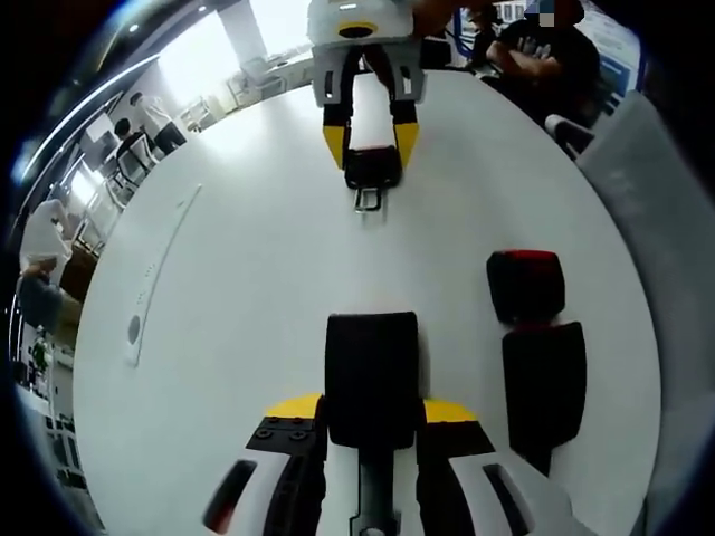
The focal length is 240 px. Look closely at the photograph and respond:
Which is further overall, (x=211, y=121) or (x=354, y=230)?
(x=211, y=121)

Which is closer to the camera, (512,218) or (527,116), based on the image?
(512,218)

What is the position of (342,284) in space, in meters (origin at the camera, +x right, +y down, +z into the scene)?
(-0.018, 0.001, 0.167)

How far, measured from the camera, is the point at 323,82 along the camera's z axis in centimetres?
15.2

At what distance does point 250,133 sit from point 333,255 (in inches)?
14.10

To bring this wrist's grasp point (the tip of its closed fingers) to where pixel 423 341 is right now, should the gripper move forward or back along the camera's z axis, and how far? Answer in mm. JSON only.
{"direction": "forward", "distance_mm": 26}

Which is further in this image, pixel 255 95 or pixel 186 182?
pixel 255 95

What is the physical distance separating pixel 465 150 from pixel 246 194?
0.26 metres

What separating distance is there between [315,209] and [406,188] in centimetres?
8.5

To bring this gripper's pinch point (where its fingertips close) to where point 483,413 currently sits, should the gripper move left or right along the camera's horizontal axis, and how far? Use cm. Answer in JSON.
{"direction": "right", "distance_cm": 6.6}

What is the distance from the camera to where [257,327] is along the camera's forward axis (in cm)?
16.1

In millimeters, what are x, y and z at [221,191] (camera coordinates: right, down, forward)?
(-195, -122, 254)

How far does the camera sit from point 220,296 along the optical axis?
0.18 meters

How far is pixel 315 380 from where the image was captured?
0.458 ft

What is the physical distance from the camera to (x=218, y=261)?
19.7 centimetres

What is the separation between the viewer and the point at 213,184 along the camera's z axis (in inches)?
10.65

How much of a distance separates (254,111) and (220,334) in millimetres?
561

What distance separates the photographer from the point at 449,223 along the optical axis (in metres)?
0.18

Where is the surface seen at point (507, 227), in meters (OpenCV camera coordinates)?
(0.116, -0.047, 0.168)

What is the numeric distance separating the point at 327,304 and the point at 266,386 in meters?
0.07

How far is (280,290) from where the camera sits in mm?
172

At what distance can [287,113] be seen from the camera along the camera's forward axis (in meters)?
0.35

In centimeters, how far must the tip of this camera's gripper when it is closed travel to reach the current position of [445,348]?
5.3

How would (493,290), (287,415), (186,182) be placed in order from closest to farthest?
(287,415) < (493,290) < (186,182)

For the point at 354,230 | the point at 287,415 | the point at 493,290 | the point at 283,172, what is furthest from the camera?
the point at 283,172

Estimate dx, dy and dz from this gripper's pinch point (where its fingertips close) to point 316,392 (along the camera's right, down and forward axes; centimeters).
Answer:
(-3.6, 1.1, 2.1)

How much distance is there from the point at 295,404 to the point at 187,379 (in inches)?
5.59
